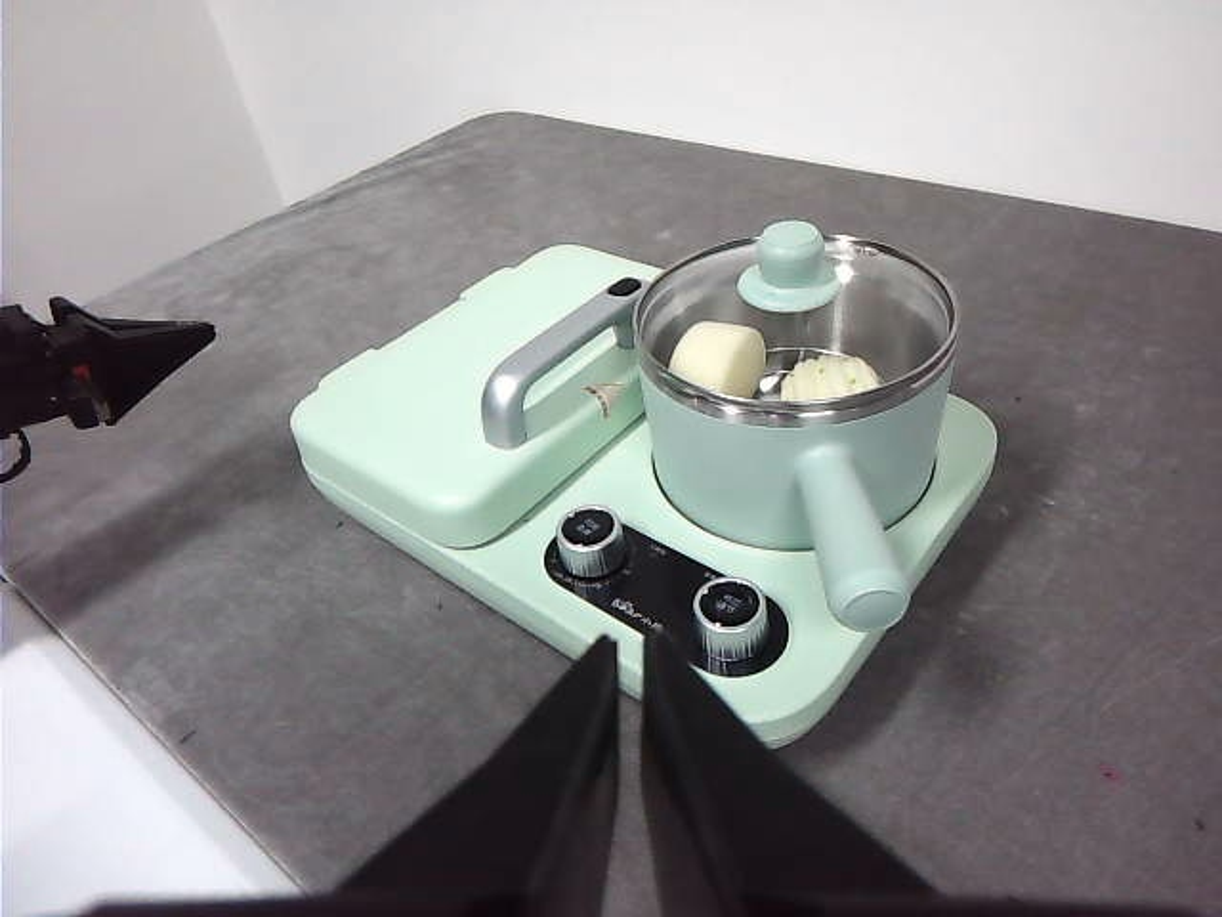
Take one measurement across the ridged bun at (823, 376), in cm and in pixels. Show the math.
True size ≈ 4.6 cm
Edge pixels: (781, 382), (874, 369)
Size in pixels = √((874 - 781)² + (382 - 369)²) = 94 px
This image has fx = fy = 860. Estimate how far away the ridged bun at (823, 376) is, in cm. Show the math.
Depth = focal length × true size / size in pixels = 860 × 4.6 / 94 = 42.1 cm
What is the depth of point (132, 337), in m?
0.499
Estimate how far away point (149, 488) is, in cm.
61.7
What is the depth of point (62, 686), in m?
0.490
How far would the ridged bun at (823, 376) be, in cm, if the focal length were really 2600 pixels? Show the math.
Depth = focal length × true size / size in pixels = 2600 × 4.6 / 94 = 127.2 cm
